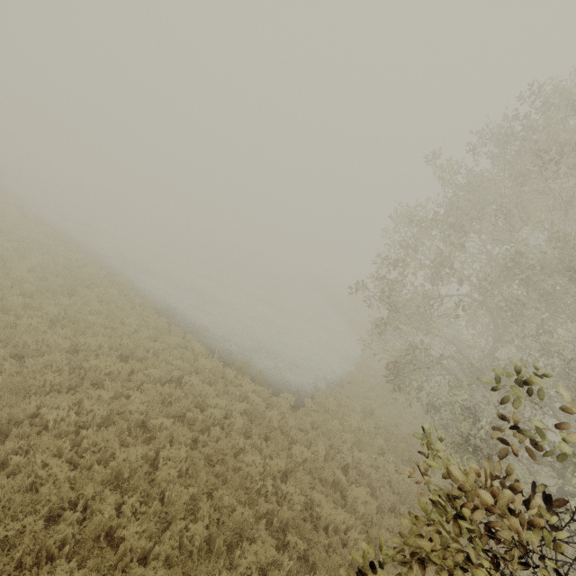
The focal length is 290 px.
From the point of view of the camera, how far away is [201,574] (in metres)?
4.69

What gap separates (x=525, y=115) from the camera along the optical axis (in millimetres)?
9711

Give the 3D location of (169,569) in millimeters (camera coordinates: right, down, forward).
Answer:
(-1989, 4726, 4840)

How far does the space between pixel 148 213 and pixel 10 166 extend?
17.3m

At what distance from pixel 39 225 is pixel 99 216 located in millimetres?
12932

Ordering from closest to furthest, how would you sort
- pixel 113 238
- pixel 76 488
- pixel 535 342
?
pixel 76 488, pixel 535 342, pixel 113 238

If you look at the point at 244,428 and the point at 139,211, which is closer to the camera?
the point at 244,428

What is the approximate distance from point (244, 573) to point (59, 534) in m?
3.12

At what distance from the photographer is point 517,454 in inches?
72.0

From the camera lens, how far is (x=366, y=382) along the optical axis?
15.7 meters

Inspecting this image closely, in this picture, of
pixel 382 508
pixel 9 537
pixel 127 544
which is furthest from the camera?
pixel 382 508

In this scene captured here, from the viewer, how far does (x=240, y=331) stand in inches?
647

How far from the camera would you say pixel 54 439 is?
5.53 metres

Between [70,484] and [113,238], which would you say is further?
[113,238]

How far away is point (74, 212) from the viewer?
972 inches

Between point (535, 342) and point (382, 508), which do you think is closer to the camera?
point (382, 508)

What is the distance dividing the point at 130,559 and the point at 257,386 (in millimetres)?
6389

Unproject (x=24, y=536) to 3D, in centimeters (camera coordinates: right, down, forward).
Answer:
(-376, 355, 411)

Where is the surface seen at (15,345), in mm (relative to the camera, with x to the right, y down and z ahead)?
(-7201, 1512, 7617)

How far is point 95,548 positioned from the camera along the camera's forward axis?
4.64 meters

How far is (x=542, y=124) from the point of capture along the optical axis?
957 centimetres
